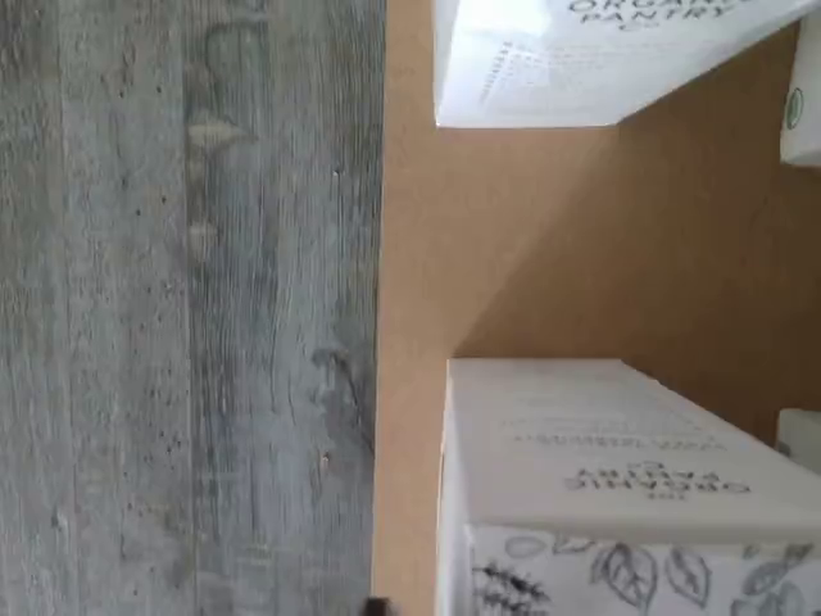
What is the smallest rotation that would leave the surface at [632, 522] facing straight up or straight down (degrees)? 85
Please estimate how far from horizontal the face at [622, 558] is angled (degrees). 9
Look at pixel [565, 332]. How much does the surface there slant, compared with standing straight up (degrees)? 86
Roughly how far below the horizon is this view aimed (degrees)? 84
